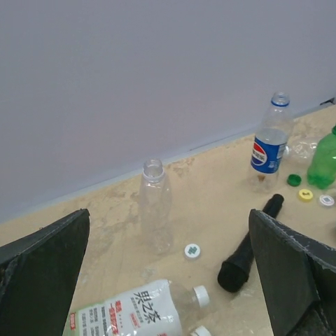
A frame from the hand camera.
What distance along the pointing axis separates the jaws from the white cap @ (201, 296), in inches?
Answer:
Looks like 1.9 in.
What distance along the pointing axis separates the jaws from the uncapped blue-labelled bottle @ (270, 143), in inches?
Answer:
Looks like 11.7 in.
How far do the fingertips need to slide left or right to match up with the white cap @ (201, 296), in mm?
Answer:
Approximately 36 mm to the right.
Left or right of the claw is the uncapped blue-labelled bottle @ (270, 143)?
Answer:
Easy: right.
